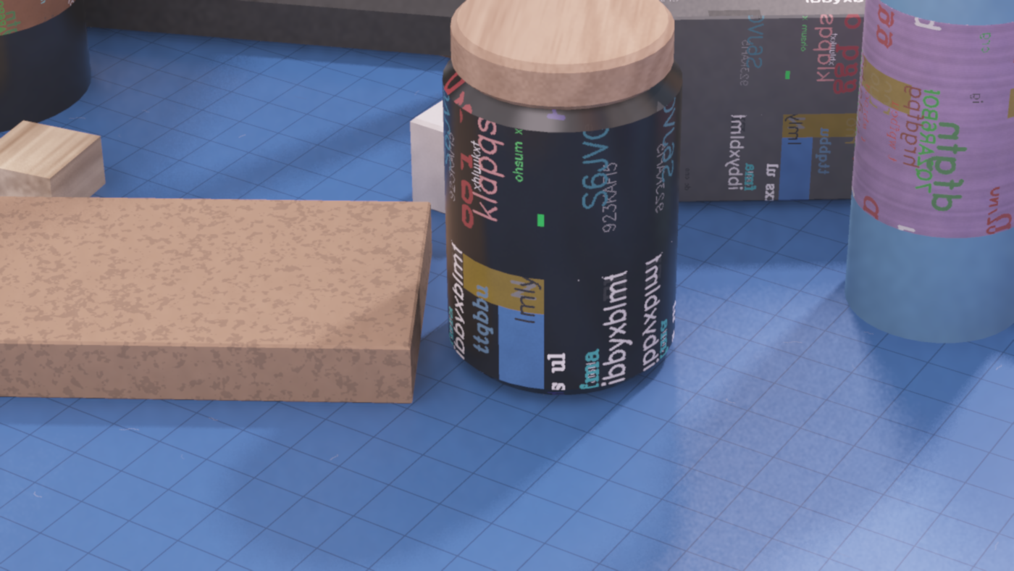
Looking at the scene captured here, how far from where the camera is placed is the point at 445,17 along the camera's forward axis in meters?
0.986

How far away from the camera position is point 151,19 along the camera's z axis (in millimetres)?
1013

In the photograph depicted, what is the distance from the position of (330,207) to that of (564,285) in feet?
0.401

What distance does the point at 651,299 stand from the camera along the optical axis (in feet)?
2.552

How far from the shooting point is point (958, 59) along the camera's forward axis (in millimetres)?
760

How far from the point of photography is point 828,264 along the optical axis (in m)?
0.857

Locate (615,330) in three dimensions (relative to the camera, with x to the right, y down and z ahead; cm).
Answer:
(3.4, 1.4, 77.3)

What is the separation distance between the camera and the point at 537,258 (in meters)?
0.757

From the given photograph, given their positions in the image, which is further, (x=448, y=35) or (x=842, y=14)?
(x=448, y=35)

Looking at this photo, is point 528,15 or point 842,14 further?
point 842,14

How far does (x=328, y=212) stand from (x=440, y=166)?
52 mm

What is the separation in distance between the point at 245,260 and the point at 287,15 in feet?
0.677

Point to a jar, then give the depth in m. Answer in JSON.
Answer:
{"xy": [561, 190], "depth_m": 0.743}

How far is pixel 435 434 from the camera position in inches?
30.33

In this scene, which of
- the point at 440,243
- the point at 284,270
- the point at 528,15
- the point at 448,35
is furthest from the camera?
the point at 448,35

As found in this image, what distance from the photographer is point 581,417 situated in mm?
778

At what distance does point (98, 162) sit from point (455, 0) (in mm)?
175

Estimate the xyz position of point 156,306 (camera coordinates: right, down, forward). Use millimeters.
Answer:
(-113, 7, 796)
